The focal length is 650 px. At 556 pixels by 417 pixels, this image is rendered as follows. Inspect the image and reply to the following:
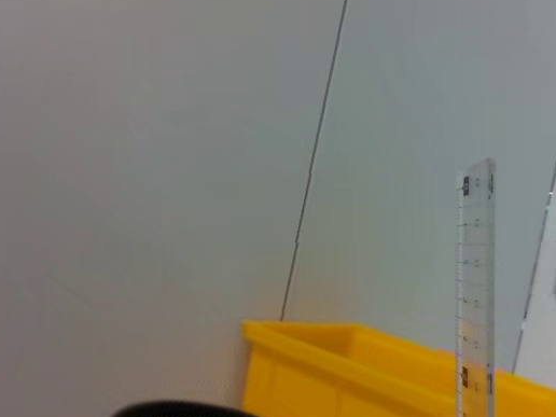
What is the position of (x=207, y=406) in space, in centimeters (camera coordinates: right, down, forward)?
(-3.5, 9.7, 32.1)

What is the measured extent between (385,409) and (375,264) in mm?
204

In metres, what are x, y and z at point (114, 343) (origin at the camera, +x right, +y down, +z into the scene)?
(-0.102, 0.084, 0.410)

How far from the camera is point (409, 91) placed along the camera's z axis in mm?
572

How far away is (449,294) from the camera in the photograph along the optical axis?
0.67 m

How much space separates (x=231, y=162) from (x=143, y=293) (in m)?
0.11

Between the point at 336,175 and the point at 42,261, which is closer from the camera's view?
the point at 42,261

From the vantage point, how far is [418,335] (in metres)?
0.64

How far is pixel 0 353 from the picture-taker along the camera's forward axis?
36.4cm

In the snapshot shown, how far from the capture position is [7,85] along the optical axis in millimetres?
347

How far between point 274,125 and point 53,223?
0.17 m

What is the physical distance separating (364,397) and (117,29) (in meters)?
0.26

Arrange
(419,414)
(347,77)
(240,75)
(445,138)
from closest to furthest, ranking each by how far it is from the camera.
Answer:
(419,414), (240,75), (347,77), (445,138)

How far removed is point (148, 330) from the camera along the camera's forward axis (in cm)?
42.6

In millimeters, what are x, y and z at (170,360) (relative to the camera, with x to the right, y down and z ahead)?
(-72, 102, 441)

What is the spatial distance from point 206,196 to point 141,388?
0.13 meters

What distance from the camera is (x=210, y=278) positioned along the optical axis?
45.4 cm

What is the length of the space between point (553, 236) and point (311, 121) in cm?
42.0

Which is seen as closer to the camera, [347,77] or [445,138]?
[347,77]

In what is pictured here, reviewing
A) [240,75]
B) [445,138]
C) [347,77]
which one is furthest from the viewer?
[445,138]

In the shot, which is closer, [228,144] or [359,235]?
[228,144]

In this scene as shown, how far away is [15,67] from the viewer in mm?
349

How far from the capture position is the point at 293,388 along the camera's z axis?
0.44m
